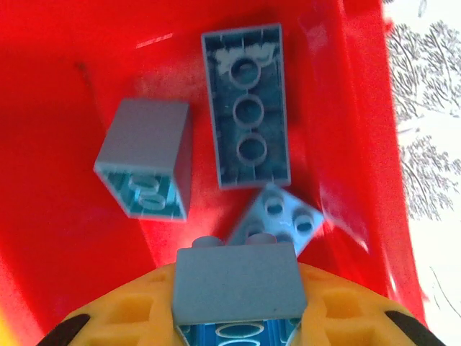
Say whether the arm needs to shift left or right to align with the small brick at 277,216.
Compared with the jaws, the small brick at 277,216 is off to the right.

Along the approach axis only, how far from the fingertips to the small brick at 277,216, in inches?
Depth-wise, along the approach, the small brick at 277,216 lies in front of the fingers by 1.5 inches.

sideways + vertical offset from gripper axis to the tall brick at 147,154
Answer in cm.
To center the tall brick at 147,154 on the tool axis, the gripper moves 3.5 centimeters left and 3.1 centimeters up.

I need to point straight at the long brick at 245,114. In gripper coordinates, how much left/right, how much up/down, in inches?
Aligning the claw with the long brick at 245,114 in gripper coordinates takes 0.2 inches right and 1.7 inches up.

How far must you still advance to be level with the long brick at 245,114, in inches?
The approach depth from the fingertips to the long brick at 245,114 is about 1.9 inches.

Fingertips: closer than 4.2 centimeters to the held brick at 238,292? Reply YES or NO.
YES

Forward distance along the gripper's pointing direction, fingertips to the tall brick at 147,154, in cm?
The along-axis distance from the fingertips to the tall brick at 147,154 works out to 3.6 centimeters.

